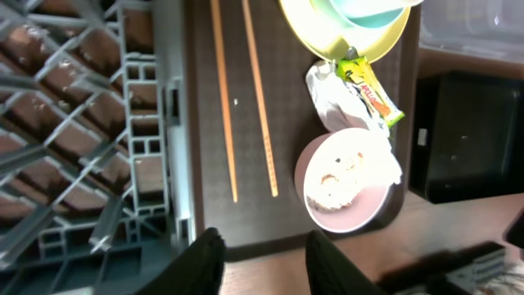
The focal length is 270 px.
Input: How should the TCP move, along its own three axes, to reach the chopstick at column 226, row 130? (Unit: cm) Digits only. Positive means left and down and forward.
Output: 4, 4, 19
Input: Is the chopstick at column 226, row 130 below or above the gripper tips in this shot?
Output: above
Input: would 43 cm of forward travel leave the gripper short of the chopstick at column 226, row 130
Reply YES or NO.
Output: NO
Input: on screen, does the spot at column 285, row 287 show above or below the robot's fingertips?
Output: below
